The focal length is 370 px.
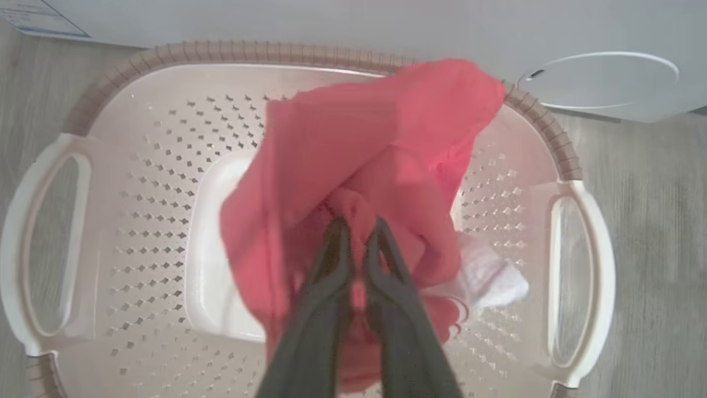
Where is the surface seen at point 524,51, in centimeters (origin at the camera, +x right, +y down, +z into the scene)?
(13.8, -11.9, 28.8)

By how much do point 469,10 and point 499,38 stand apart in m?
0.045

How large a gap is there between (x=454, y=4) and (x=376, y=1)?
0.171ft

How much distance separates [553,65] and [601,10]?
0.081 metres

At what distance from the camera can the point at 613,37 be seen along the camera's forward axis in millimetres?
253

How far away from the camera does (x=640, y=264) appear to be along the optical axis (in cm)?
39.8

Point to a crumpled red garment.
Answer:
[371,141]

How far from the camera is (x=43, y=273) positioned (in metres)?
0.285

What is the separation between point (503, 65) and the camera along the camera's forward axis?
314 millimetres

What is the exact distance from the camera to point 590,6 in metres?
0.224

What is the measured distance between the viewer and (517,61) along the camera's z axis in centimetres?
30.7

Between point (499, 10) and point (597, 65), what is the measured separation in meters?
0.120

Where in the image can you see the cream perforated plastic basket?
[139,170]

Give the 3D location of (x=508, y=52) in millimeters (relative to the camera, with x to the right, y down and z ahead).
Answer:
(127, -119, 293)

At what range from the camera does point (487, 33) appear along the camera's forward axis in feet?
0.881

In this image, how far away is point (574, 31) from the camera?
9.94 inches
